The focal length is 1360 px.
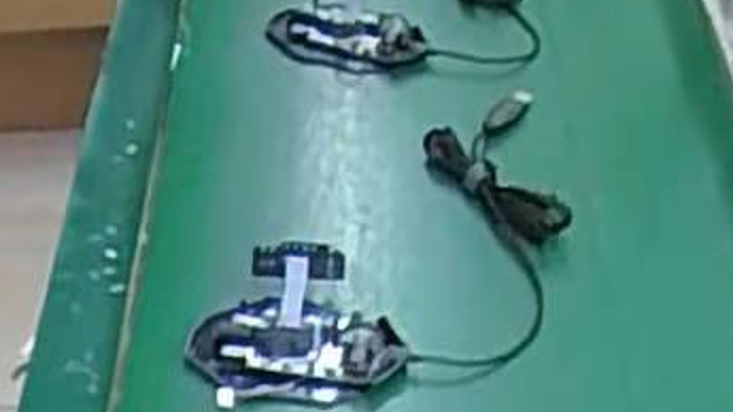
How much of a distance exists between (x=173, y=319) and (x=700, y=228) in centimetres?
32.4

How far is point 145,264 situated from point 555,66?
328mm

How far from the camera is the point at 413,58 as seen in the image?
93.6cm

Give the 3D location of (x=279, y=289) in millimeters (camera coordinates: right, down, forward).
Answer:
(-49, 47, 766)

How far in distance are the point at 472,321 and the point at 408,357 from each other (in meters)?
0.047

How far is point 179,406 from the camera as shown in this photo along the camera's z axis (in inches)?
28.44

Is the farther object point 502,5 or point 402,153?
point 502,5

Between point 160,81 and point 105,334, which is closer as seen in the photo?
point 105,334

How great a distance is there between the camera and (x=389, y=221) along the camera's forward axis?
0.832 m

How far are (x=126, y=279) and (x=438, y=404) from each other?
7.80 inches

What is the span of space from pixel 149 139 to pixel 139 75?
0.082 meters

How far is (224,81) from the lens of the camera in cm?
95.2

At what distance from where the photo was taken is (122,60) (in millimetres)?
933

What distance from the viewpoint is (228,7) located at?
3.224 ft

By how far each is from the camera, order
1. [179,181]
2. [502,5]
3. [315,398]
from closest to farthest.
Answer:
[315,398]
[179,181]
[502,5]

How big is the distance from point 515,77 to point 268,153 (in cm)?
17.9

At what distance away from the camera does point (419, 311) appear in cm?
79.1

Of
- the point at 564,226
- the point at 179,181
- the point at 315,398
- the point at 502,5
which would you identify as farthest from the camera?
the point at 502,5

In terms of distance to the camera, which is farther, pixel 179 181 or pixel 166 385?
pixel 179 181

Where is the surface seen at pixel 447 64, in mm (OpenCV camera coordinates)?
(55, -97, 935)

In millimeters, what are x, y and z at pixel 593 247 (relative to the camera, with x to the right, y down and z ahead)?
(135, 25, 809)

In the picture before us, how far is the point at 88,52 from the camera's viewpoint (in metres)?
1.862

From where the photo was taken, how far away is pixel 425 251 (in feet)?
2.684
